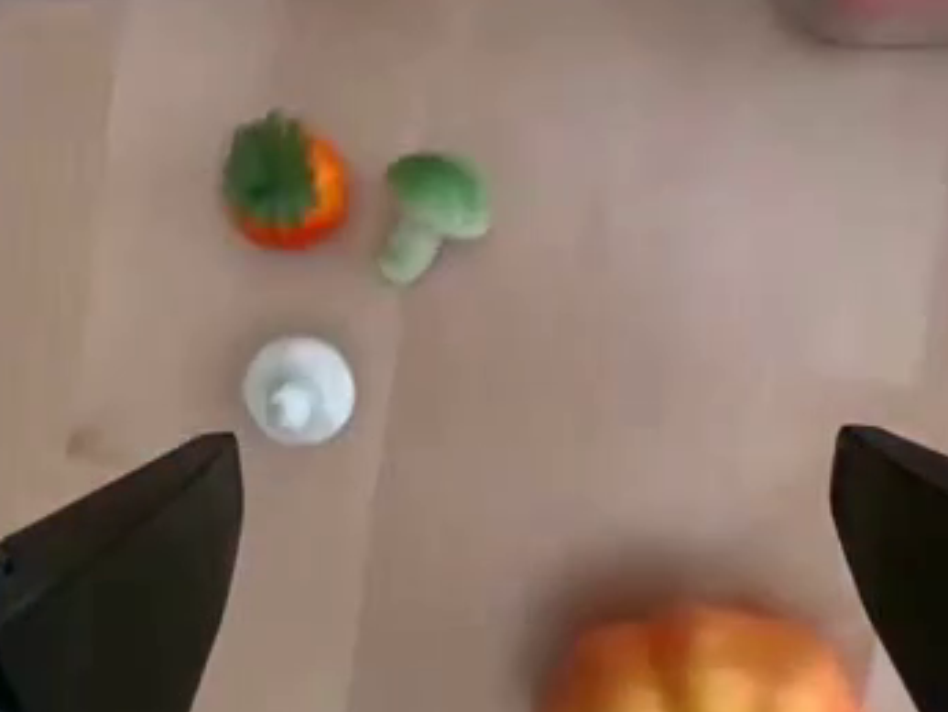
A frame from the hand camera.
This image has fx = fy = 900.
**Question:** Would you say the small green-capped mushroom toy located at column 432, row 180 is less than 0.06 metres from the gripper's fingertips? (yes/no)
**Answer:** No

